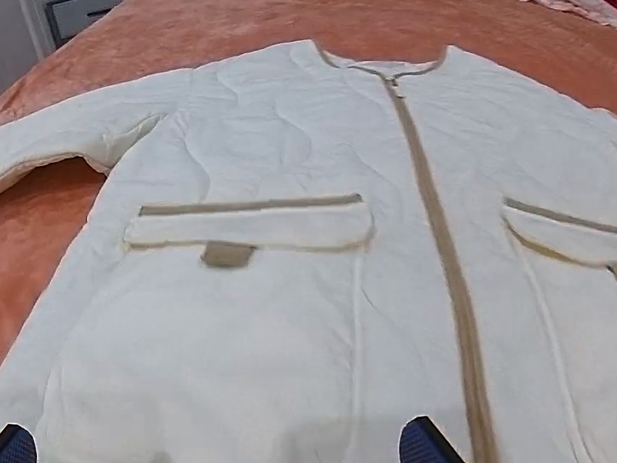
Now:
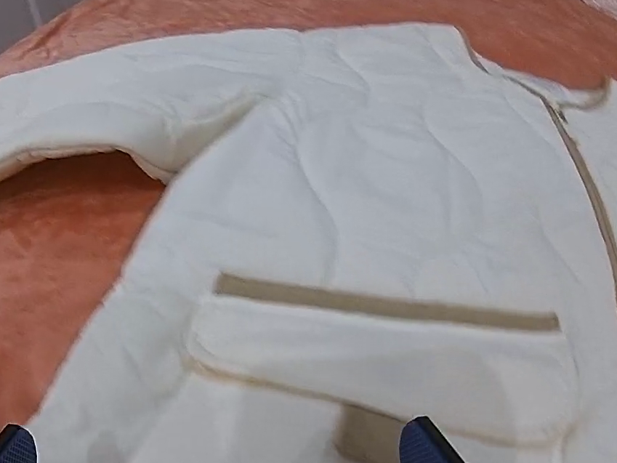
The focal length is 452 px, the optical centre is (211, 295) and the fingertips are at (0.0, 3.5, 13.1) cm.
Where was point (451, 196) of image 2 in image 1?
[286, 147]
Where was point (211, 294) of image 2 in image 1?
[137, 216]
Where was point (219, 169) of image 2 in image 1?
[137, 157]
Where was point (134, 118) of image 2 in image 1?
[85, 136]
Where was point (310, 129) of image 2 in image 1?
[193, 127]
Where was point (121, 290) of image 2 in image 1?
[87, 226]
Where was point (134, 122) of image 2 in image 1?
[85, 139]
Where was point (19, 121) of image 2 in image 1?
[9, 154]
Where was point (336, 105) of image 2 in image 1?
[212, 111]
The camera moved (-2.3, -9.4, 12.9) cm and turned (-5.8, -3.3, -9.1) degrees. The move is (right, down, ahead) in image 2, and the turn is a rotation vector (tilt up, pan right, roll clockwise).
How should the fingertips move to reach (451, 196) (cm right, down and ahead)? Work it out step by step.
Match in image 1: (286, 147)
Lens distortion: too large to triangulate
Depth by eye ≈ 21.3 cm
Right of the camera ≈ 12.8 cm
Down from the camera ≈ -5.3 cm
From the fingertips = (right, down, depth) - fingertips = (12.8, -5.3, 21.3) - (0.0, 3.5, 13.1) = (12.8, -8.8, 8.2) cm
If I closed now, would that point be between the fingertips? no
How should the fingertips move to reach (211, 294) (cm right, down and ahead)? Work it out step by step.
Match in image 1: (137, 216)
Lens distortion: small
Without the rotation = (137, 216) rotated by (5.8, 3.3, 9.1) degrees = (179, 160)
Disparity in y = 160 - 294 = -134 px
Pixels from centre = 160 - 295 = -135 px
Depth = (focal length · move down - pixels from centre · move ahead) / disparity = (452 · (-9.4) - (-135) · 12.9) / (-134) = (-4248.8 - (-1741.5)) / (-134) = -2507.3 / (-134) = 18.7 cm
Right of the camera = (x - centre x) · depth / focal length = (211 - 211) · 18.7 / 452 = 0.0 cm
Down from the camera = (y - centre y) · depth / focal length = (294 - 295) · 18.7 / 452 = 0.0 cm
From the fingertips = (right, down, depth) - fingertips = (0.0, 0.0, 18.7) - (0.0, 3.5, 13.1) = (0.0, -3.5, 5.6) cm
If I closed now, would that point be between the fingertips? no
